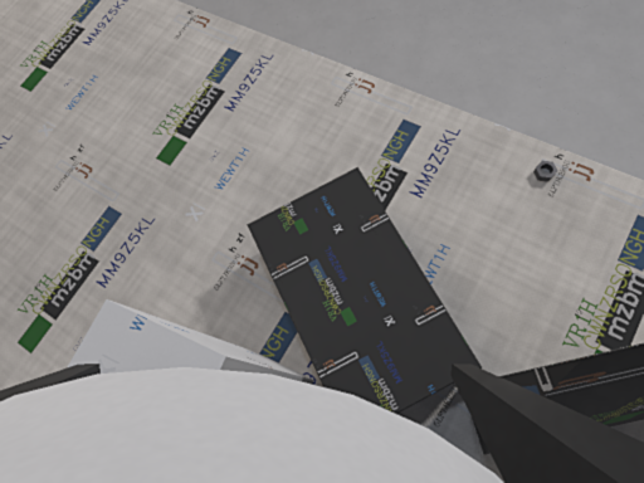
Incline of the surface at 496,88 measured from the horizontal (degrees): 0 deg
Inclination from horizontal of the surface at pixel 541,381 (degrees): 90 deg
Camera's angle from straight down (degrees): 21 deg
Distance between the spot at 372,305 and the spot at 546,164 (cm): 16.9 cm
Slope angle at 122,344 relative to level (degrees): 0 deg
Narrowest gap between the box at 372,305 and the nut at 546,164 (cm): 11.4 cm
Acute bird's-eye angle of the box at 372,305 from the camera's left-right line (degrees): 63 deg
